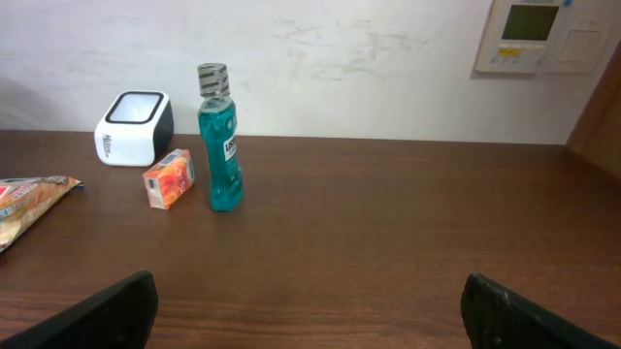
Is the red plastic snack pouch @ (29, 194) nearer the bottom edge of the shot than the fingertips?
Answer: no
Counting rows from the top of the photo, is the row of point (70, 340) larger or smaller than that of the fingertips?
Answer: larger
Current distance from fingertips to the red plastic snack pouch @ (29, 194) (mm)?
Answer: 422
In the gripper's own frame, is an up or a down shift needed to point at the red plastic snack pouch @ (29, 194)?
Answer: down
